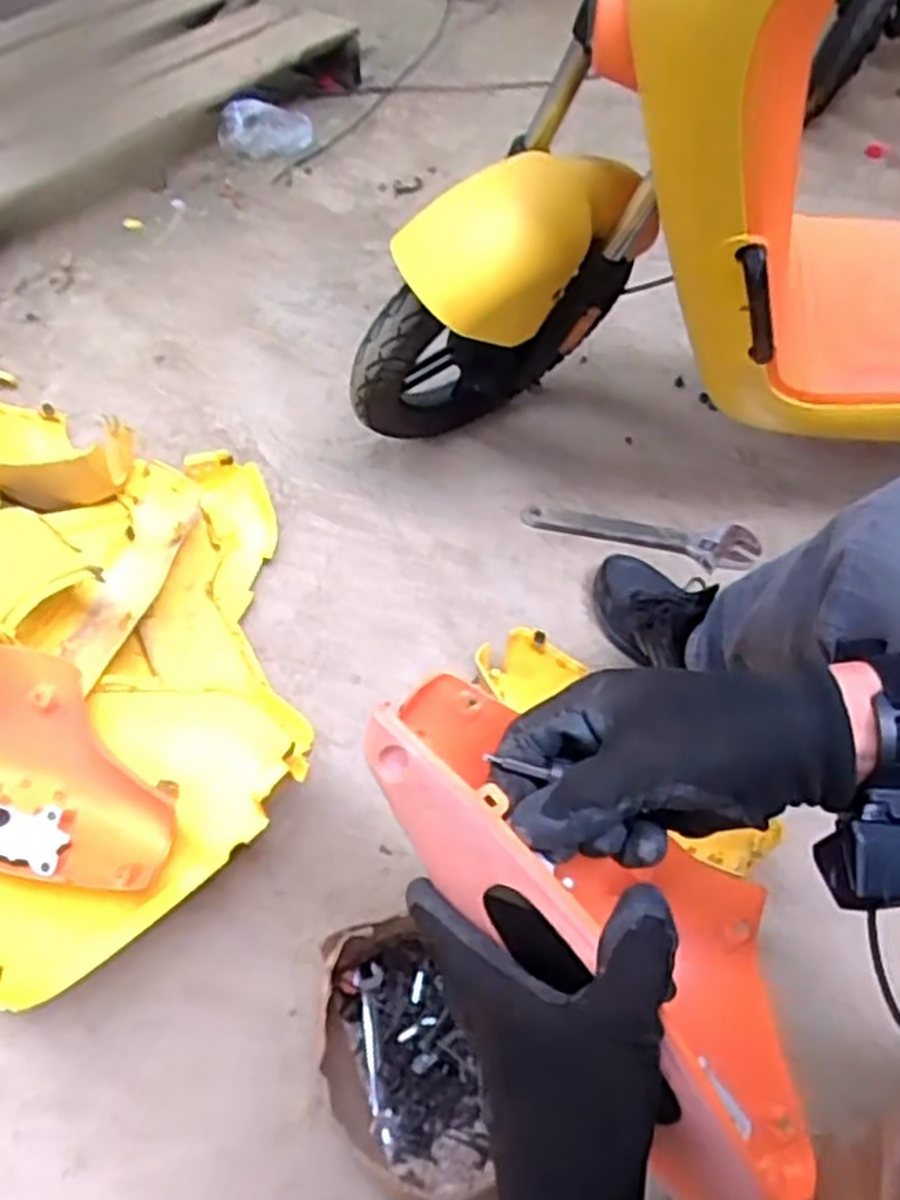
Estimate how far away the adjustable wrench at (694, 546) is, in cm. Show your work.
Edge pixels: (521, 521), (760, 542)
True size across the line of sight ≈ 30.5 cm
Size in the image = √((760 - 521)² + (542 - 521)²) = 240 px
Focal length ≈ 820 px
Distance = focal length · true size / size in the image = 820 · 30.5 / 240 = 104.2 cm
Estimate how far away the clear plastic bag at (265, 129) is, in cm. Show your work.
Edge pixels: (220, 116), (312, 143)
True size across the line of sight ≈ 18.7 cm
Size in the image = √((312 - 220)² + (143 - 116)²) = 96 px
Distance = focal length · true size / size in the image = 820 · 18.7 / 96 = 159.7 cm
